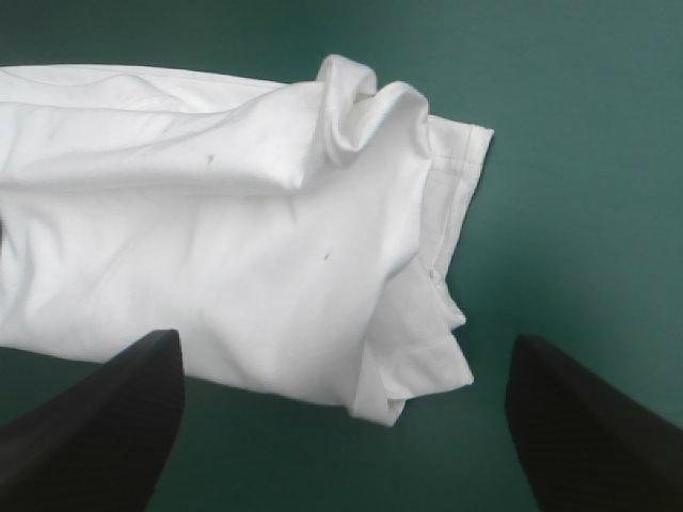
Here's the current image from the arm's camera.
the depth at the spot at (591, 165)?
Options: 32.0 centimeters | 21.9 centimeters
21.9 centimeters
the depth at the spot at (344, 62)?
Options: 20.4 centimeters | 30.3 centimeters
20.4 centimeters
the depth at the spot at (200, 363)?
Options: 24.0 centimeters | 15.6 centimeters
24.0 centimeters
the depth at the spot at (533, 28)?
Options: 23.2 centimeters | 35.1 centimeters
23.2 centimeters
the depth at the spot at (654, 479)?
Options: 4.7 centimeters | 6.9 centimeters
6.9 centimeters
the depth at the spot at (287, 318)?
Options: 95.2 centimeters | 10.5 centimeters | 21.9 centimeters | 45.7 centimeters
21.9 centimeters
